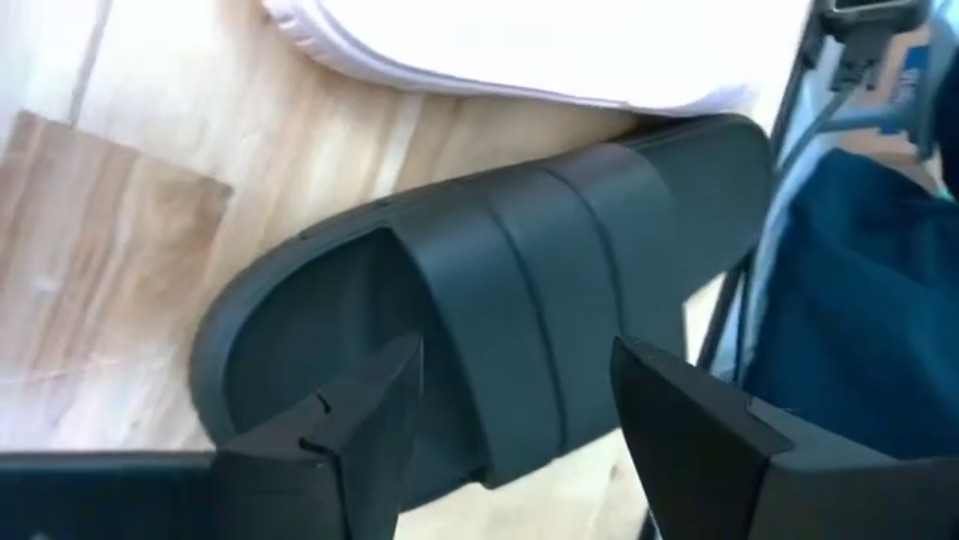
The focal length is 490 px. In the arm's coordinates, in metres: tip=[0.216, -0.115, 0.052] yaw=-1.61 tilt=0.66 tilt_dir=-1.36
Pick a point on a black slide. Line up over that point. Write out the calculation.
Black slide: at (495, 300)
Going straight down, the gripper lands at: (417, 311)
Error right in the image ≈ 0.018 m
Error up in the image ≈ 0.004 m
Image right, in the arm's axes = (cos(yaw), sin(yaw)) = (cos(-1.61), sin(-1.61)) = (-0.039, -0.999)
Image up, in the arm's axes = (-sin(yaw), cos(yaw)) = (0.999, -0.039)
Move = error right × image right + error up × image up = 0.018 × (-0.039, -0.999) + 0.004 × (0.999, -0.039) = (0.003, -0.018) m
New position = tip + move = (0.216, -0.115) + (0.003, -0.018) = (0.219, -0.133) m
Length of the move = √(0.003² + (-0.018)²) = 0.018 m
Lined up already (within 0.02 m)? 0.018 < 0.02, so yes
